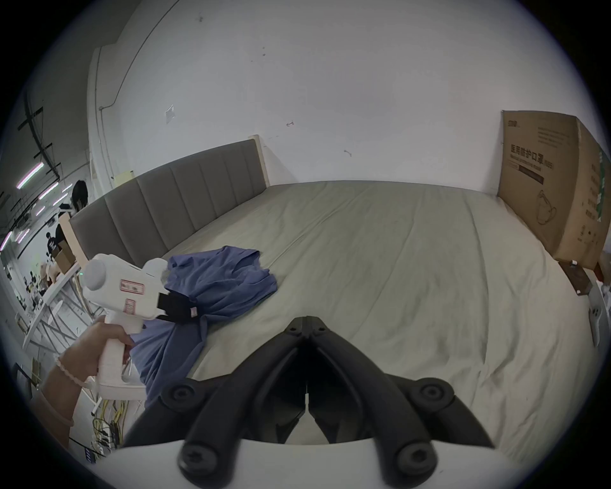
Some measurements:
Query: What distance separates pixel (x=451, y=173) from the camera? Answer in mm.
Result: I'd estimate 706 mm.
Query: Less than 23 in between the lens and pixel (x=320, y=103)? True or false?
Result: false
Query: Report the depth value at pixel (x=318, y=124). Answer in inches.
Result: Roughly 34.8 in.
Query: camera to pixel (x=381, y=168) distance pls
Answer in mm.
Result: Maybe 885 mm.
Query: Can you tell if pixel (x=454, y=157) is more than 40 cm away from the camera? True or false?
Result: true
